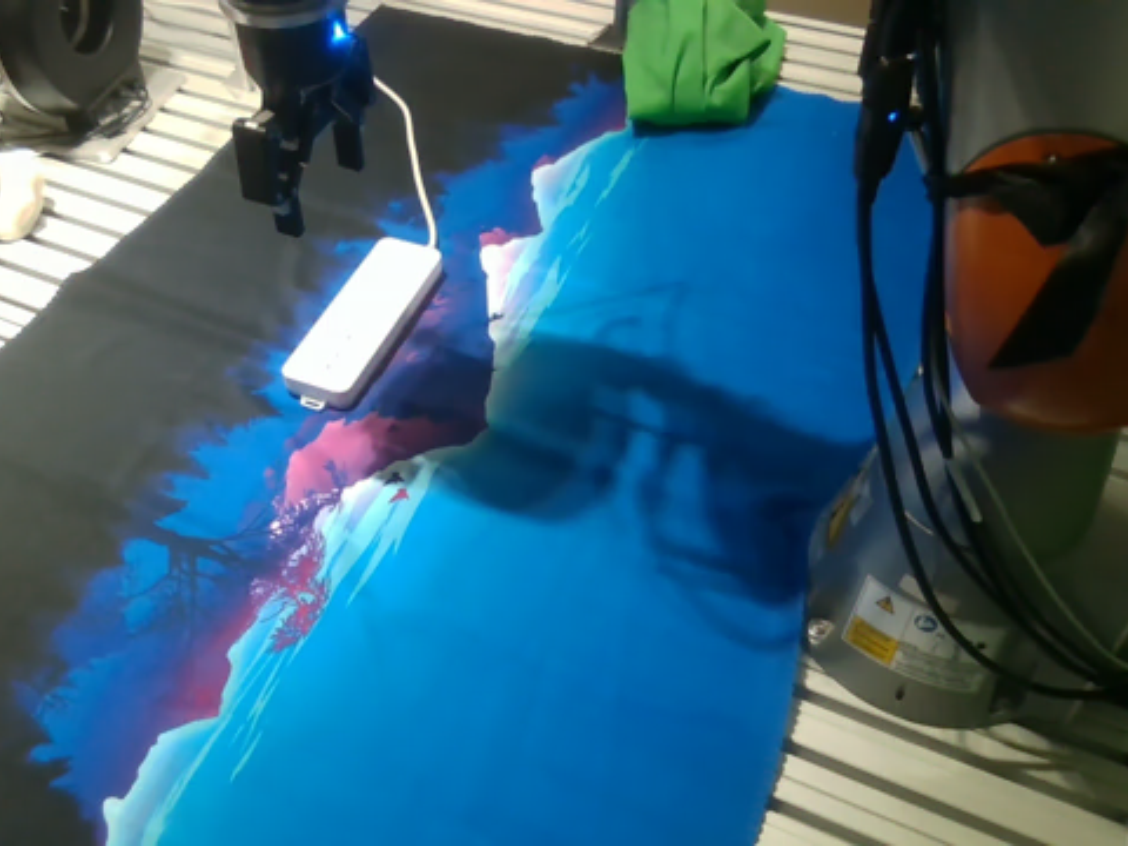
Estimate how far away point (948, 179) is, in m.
0.511
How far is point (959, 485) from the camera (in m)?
0.658
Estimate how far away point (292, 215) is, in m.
0.783
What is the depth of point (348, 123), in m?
0.822
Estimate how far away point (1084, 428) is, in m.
0.495
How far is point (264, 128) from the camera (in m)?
0.710
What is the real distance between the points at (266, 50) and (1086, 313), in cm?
49.9
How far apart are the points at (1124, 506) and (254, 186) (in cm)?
58.8
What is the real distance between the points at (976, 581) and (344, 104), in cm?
53.1
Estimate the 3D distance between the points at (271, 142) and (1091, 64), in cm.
47.6
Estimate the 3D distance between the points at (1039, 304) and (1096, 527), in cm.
23.0
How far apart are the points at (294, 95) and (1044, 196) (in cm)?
46.7
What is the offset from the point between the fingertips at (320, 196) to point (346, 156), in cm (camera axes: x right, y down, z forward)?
1.8, -3.5, 1.9
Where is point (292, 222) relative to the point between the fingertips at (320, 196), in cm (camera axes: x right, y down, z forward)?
-1.5, 2.7, -4.0
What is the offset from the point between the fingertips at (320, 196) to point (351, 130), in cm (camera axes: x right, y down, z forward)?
2.4, -5.0, -0.3
